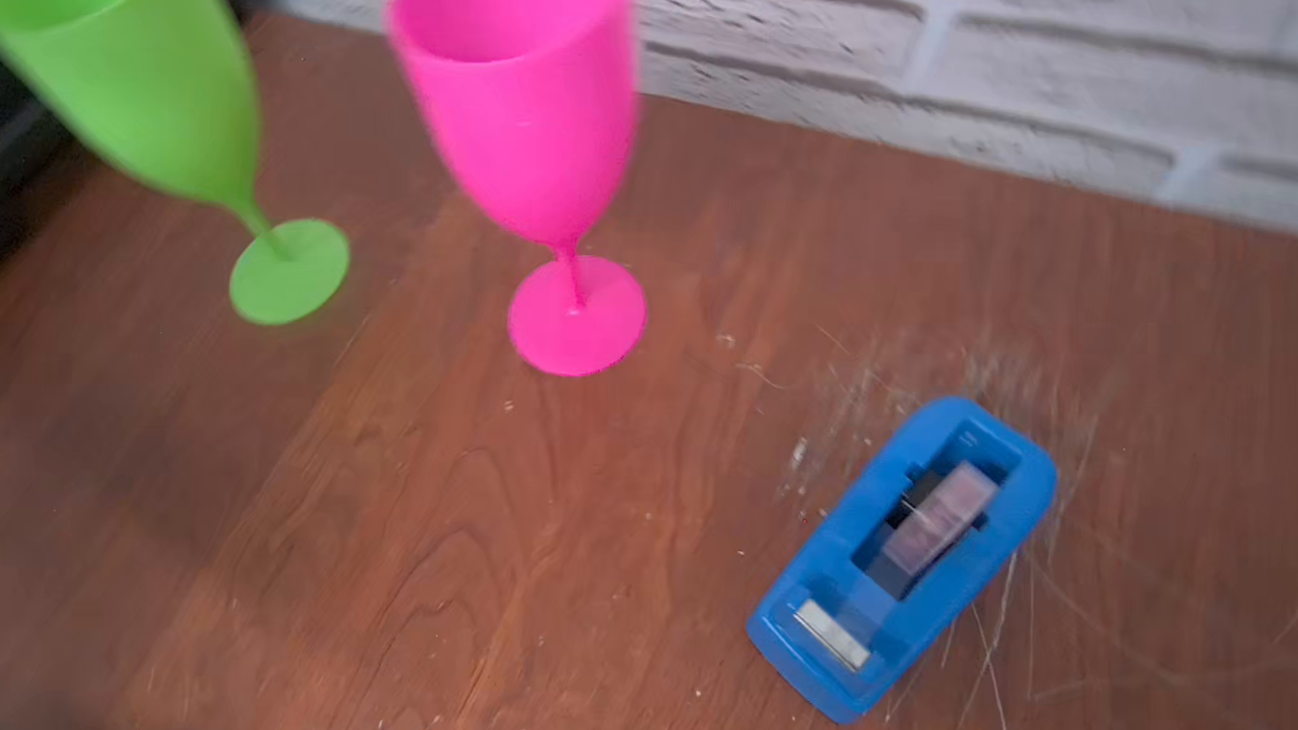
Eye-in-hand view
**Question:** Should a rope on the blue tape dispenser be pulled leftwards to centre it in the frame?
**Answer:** yes

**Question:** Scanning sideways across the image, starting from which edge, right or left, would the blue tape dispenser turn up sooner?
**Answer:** right

